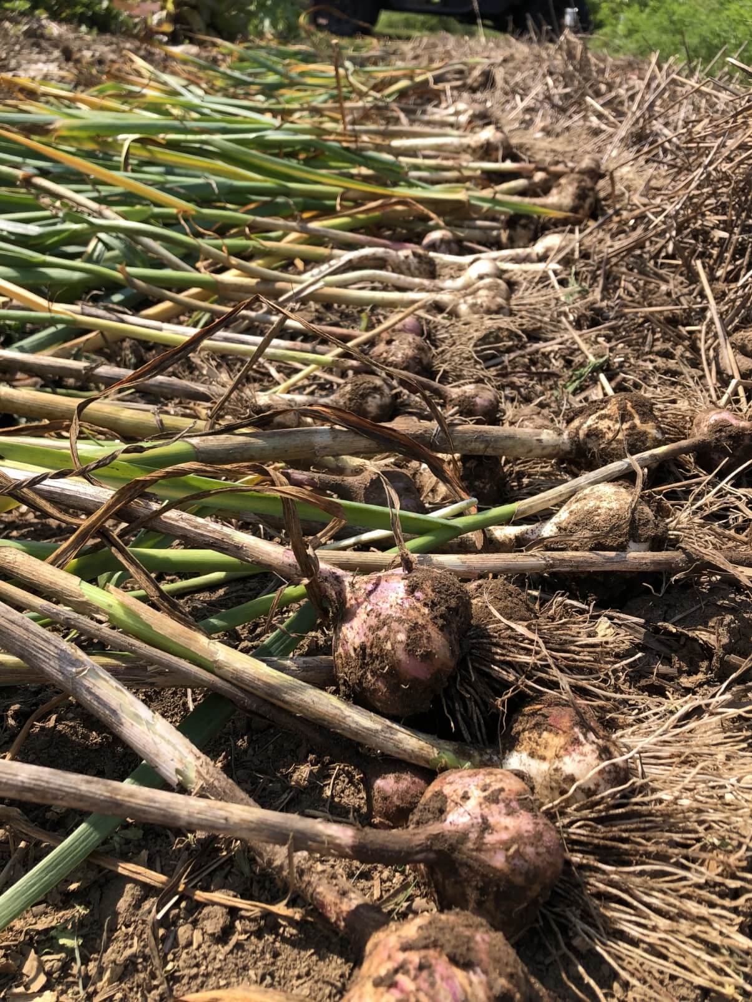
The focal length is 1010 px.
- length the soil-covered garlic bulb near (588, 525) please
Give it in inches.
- around 3.1 inches
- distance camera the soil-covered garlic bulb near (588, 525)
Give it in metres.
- around 0.475 metres
